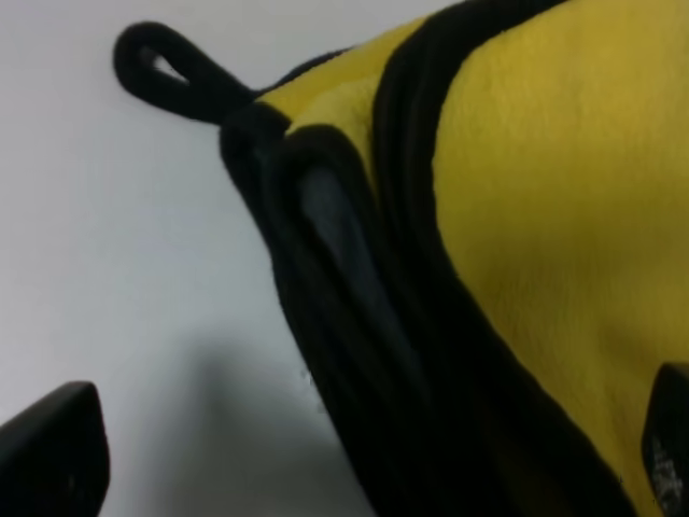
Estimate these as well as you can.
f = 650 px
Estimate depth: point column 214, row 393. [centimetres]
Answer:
18.1 centimetres
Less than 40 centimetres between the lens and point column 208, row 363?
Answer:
Yes
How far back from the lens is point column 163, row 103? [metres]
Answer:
0.186 metres
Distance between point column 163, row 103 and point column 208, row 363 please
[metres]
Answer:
0.074 metres
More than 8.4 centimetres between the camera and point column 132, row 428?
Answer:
Yes
